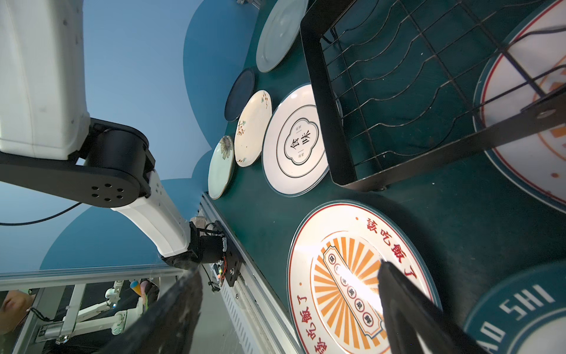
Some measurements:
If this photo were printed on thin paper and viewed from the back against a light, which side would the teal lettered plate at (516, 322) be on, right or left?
left

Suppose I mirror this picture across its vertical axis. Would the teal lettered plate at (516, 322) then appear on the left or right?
left

